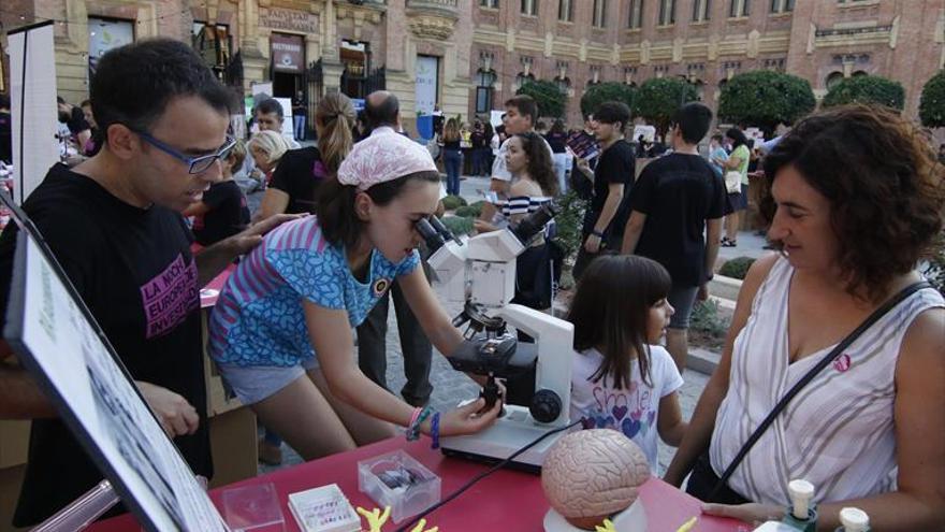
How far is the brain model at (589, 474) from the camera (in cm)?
124.9
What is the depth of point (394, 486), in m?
1.438
